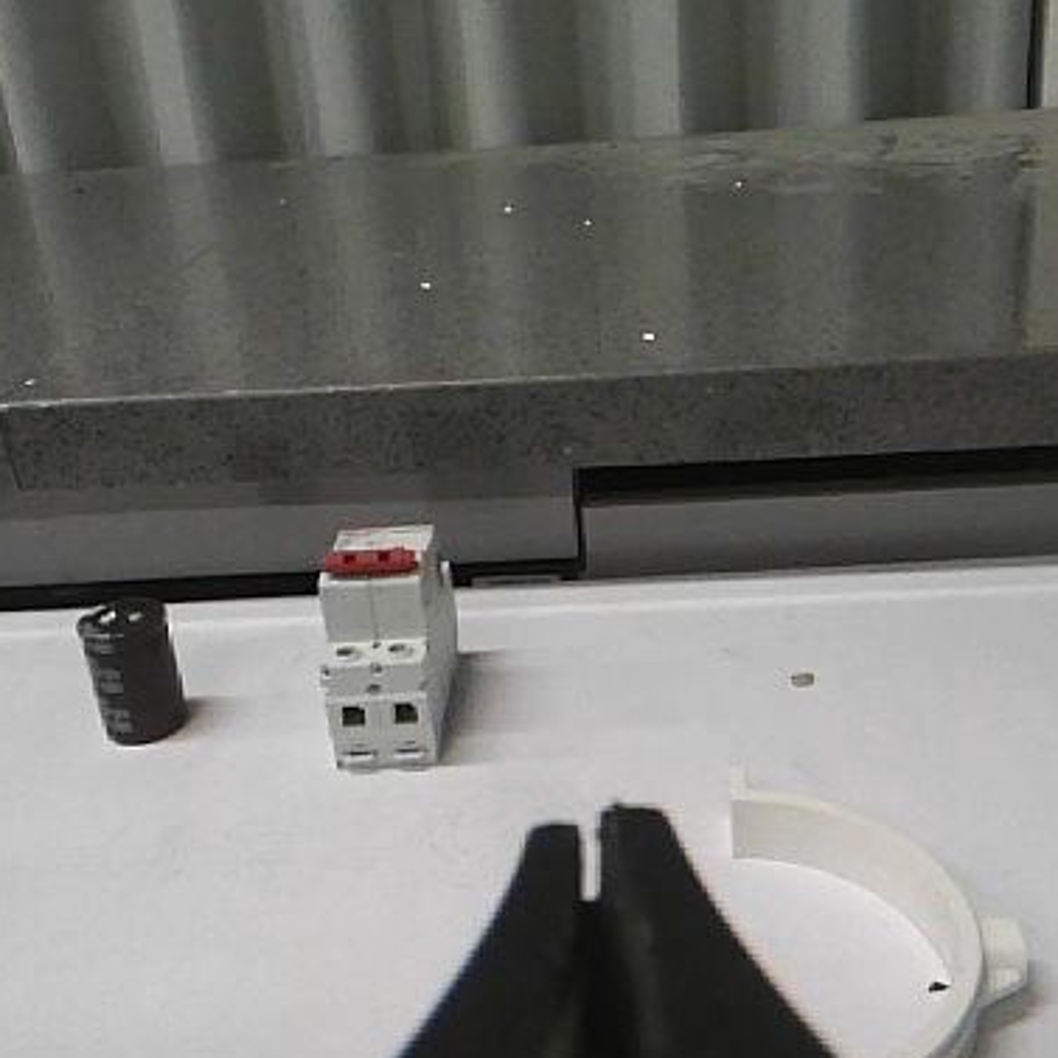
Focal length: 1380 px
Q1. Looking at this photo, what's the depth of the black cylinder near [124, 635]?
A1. 49 centimeters.

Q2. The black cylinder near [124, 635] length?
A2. 5 centimeters.

